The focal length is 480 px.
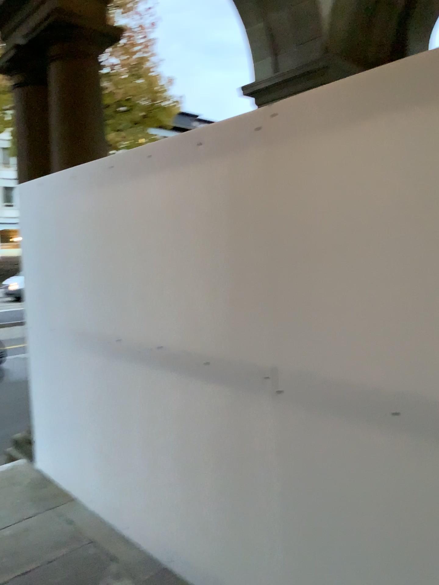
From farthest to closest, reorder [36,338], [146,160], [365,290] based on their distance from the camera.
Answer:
[36,338]
[146,160]
[365,290]

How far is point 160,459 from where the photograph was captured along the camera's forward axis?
2523mm

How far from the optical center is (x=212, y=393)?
85.5 inches

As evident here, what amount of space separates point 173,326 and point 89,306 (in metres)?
0.87

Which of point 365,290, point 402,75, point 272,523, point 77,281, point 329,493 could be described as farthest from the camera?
point 77,281

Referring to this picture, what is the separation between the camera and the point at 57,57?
3504mm

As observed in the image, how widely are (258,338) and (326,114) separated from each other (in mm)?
867

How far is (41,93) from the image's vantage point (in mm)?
3758

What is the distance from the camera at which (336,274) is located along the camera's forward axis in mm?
1639

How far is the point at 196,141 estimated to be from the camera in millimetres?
2129

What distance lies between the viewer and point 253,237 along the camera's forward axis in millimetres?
1908

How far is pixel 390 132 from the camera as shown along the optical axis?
1451 millimetres

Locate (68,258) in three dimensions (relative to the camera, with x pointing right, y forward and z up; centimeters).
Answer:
(-97, 315, 18)

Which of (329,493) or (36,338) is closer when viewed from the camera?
(329,493)

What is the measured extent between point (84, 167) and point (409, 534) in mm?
2501

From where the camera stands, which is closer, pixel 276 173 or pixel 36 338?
pixel 276 173

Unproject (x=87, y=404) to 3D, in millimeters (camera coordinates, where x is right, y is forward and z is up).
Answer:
(-852, 3139, -767)

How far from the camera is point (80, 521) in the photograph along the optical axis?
112 inches

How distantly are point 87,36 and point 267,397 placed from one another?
8.97 feet

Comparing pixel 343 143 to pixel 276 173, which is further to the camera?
pixel 276 173

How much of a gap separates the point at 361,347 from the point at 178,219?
1.07m

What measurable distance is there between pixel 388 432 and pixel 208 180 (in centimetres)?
122

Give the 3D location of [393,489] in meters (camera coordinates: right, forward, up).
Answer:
(0.55, 1.53, -0.64)
